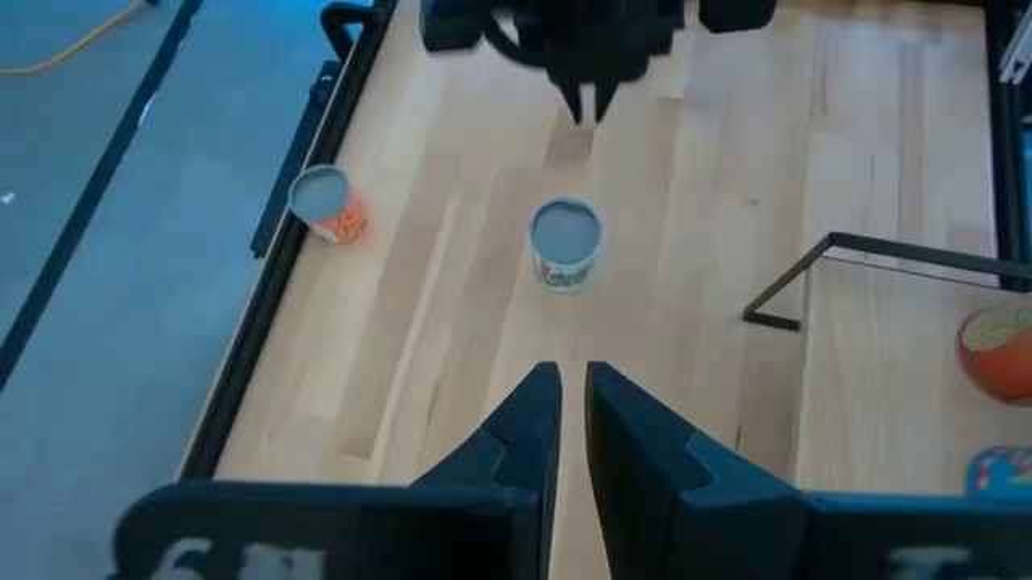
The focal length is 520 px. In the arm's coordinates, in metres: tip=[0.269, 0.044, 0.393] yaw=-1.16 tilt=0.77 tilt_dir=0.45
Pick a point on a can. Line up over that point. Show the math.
Can: at (565, 223)
Where the gripper would land: (550, 497)
Error right in the image ~ 0.018 m
Error up in the image ~ 0.231 m
Image right, in the arm's axes = (cos(yaw), sin(yaw)) = (cos(-1.16), sin(-1.16)) = (0.399, -0.917)
Image up, in the arm's axes = (-sin(yaw), cos(yaw)) = (0.917, 0.399)
Move = error right * image right + error up * image up = 0.018 * (0.399, -0.917) + 0.231 * (0.917, 0.399) = (0.219, 0.076) m
Target = tip + move = (0.269, 0.044) + (0.219, 0.076) = (0.488, 0.120) m
Distance to move = sqrt(0.219**2 + 0.076**2) = 0.232 m
Lined up before the move (within 0.02 m)? 0.232 >= 0.02, so no
